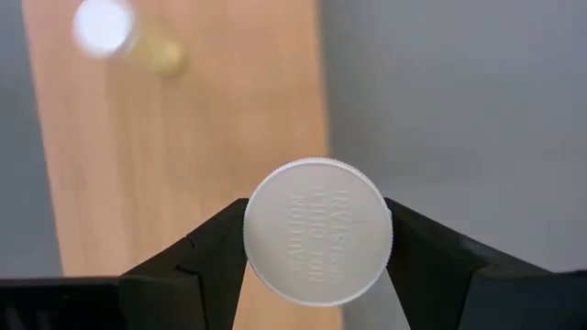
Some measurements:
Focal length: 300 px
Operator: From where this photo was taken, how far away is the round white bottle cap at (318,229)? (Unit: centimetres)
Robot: ~9.0 centimetres.
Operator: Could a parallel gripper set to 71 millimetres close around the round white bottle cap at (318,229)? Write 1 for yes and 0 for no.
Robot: 1
